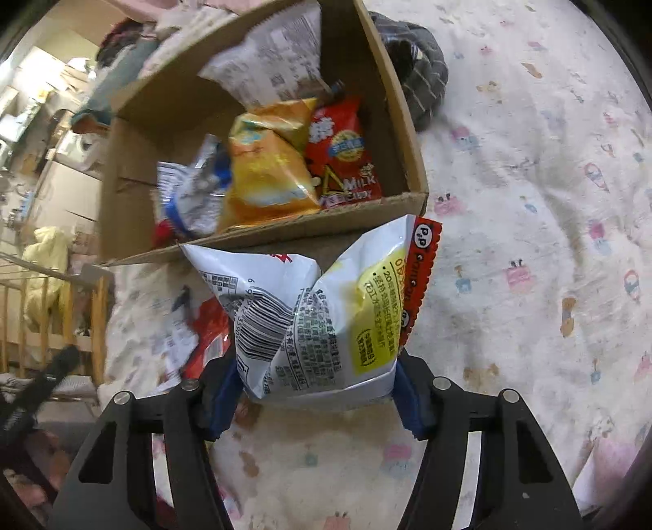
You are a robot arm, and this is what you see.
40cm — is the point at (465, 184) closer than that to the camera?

Yes.

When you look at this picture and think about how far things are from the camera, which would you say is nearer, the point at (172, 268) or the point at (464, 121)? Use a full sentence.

For the point at (172, 268) versus the point at (464, 121), closer to the camera is the point at (464, 121).

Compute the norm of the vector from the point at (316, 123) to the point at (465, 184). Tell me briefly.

Straight-line distance, the point at (316, 123) to the point at (465, 184): 12.1cm.

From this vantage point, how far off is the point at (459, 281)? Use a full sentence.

The z-distance from the camera to the point at (459, 281) is 14.2cm.

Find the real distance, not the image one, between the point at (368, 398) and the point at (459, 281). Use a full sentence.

A string stretched from the point at (368, 398) to the point at (459, 281) would measure 10.0cm.

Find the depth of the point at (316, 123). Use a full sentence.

The point at (316, 123) has a depth from the camera of 16.7cm.

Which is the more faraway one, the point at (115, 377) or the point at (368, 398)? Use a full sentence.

Seen from the camera, of the point at (115, 377) and the point at (368, 398) the further one is the point at (115, 377).

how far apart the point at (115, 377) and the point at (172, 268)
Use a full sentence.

The real-world distance between the point at (115, 377) and the point at (172, 268) is approximately 23.4cm.

